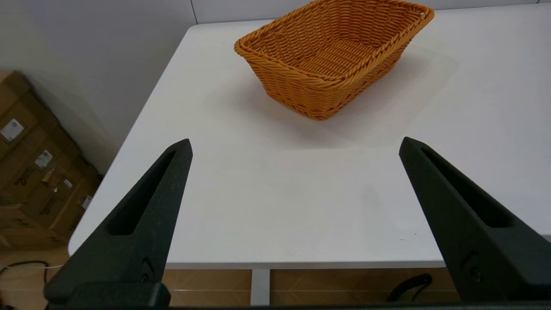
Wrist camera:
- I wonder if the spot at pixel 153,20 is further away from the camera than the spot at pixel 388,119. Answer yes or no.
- Yes.
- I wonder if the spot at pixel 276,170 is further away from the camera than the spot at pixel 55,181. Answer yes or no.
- No.
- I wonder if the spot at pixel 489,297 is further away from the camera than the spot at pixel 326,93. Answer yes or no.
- No.
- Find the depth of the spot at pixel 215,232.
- Estimated at 0.302 m.
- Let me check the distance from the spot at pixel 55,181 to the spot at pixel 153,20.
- It's about 0.738 m.
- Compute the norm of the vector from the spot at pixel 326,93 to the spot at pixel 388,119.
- Somewhere around 0.128 m.
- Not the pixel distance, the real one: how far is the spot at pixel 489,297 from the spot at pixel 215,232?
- I'd say 0.266 m.
